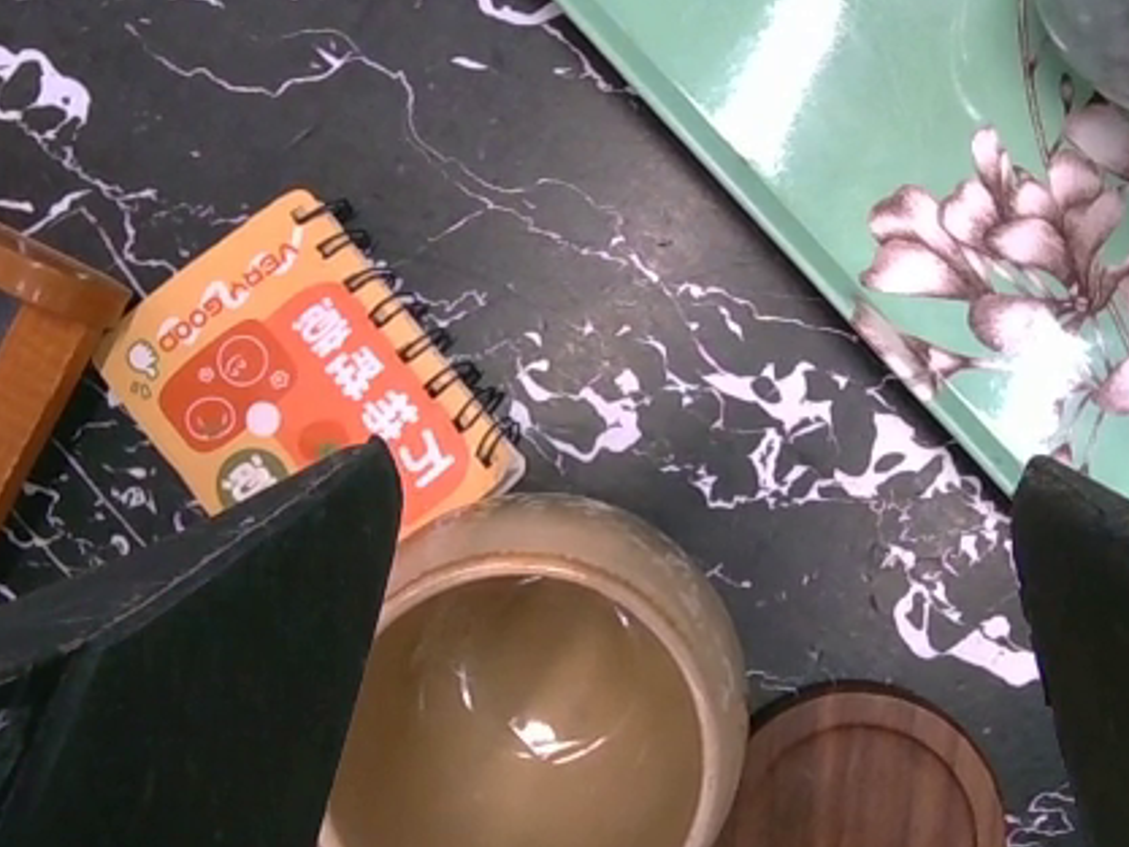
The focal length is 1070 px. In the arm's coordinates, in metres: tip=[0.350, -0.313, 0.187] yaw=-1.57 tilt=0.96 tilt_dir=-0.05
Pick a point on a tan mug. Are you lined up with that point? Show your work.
Tan mug: pixel (542, 761)
Where the gripper would land if lowered straight down: (666, 454)
Gap right in the image ≈ -0.034 m
Gap up in the image ≈ -0.086 m
Image right, in the arm's axes = (cos(yaw), sin(yaw)) = (cos(-1.57), sin(-1.57)) = (0.001, -1.000)
Image up, in the arm's axes = (-sin(yaw), cos(yaw)) = (1.000, 0.001)
Move = gap right × image right + gap up × image up = -0.034 × (0.001, -1.000) + (-0.086) × (1.000, 0.001) = (-0.086, 0.034) m
Goal = tip + move = (0.350, -0.313) + (-0.086, 0.034) = (0.264, -0.279) m
Length of the move = √((-0.086)² + 0.034²) = 0.092 m
Lined up (within 0.02 m)? 0.092 ≥ 0.02, so no
